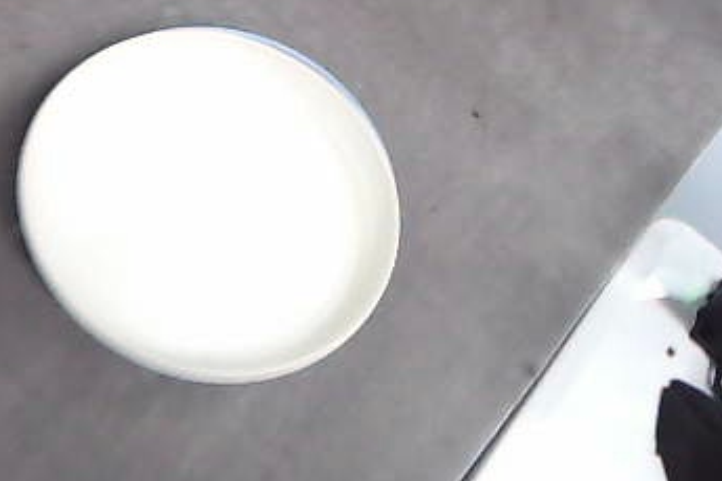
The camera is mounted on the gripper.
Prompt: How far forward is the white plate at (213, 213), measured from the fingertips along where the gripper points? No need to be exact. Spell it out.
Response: Thirty-seven centimetres

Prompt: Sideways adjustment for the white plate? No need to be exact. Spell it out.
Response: Five centimetres left

